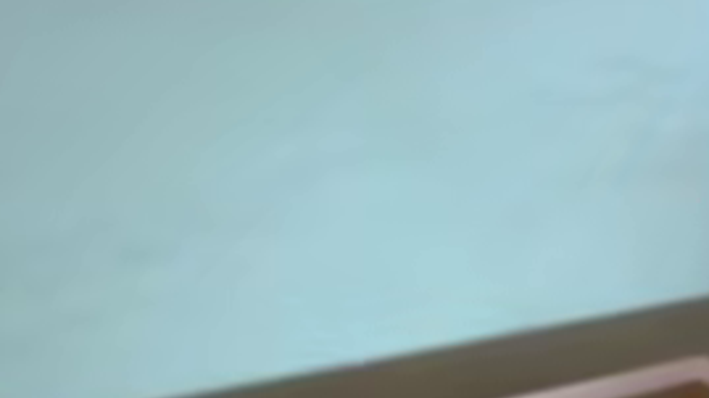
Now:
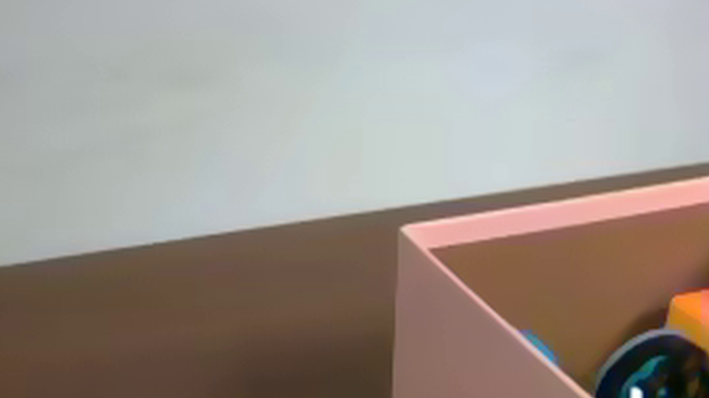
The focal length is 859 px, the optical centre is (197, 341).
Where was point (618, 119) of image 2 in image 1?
[568, 271]
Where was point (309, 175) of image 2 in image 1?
[277, 336]
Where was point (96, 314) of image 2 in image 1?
out of view
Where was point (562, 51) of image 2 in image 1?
[510, 212]
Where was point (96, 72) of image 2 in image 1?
[69, 252]
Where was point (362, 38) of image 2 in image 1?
[321, 210]
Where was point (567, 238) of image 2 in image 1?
out of view
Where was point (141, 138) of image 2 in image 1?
[114, 310]
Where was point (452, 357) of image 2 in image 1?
out of view
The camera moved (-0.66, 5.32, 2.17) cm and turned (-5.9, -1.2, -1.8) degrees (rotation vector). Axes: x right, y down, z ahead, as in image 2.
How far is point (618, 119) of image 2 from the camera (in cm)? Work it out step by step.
Same point in image 1: (568, 271)
Lens distortion: small
Without the rotation = (568, 271) rotated by (5.9, 1.2, 1.8) degrees = (598, 192)
Parallax in y = 192 − 119 = 73 px
Pixels from centre = 192 − 341 = -149 px
Depth = (focal length × move down − pixels from centre × move ahead) ÷ parallax = (859 × 5.32 − (-149) × 2.17) ÷ 73 = (4569.88 − (-323.33)) ÷ 73 = 4893.21 ÷ 73 = 67.0 cm
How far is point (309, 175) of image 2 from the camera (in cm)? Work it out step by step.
Same point in image 1: (277, 336)
Lens distortion: small
Without the rotation = (277, 336) rotated by (5.9, 1.2, 1.8) degrees = (297, 250)
Parallax in y = 250 − 175 = 75 px
Pixels from centre = 250 − 341 = -91 px
Depth = (focal length × move down − pixels from centre × move ahead) ÷ parallax = (859 × 5.32 − (-91) × 2.17) ÷ 75 = (4569.88 − (-197.47)) ÷ 75 = 4767.35 ÷ 75 = 63.6 cm
